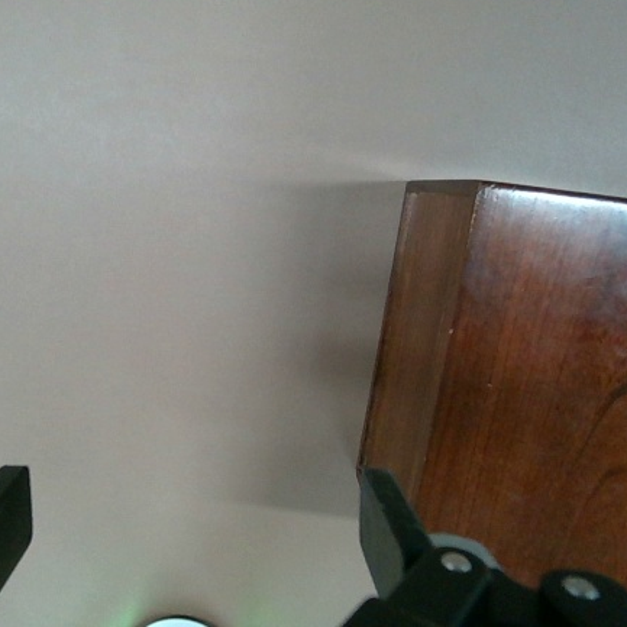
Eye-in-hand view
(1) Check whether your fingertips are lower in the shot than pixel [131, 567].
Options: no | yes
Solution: no
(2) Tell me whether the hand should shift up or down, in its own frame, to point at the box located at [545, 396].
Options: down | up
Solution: down
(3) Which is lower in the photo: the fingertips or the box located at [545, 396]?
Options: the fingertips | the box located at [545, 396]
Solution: the fingertips
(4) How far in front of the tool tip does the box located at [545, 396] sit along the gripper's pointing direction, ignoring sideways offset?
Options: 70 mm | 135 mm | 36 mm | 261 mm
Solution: 261 mm
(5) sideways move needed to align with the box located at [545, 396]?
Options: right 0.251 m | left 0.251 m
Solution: right 0.251 m
